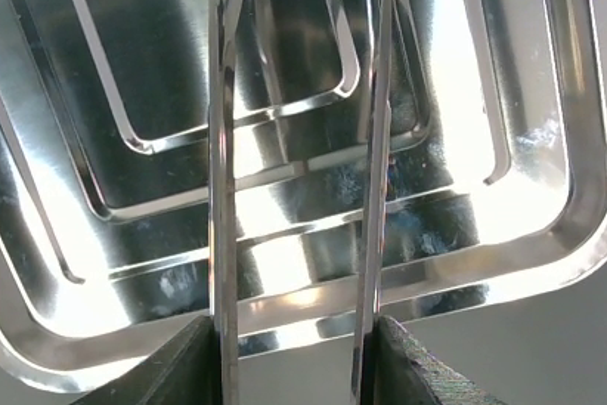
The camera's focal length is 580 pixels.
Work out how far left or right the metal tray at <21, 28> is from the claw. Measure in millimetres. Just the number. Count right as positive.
-98
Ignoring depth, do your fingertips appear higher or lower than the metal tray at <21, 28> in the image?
lower
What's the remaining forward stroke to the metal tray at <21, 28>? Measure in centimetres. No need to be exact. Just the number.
11
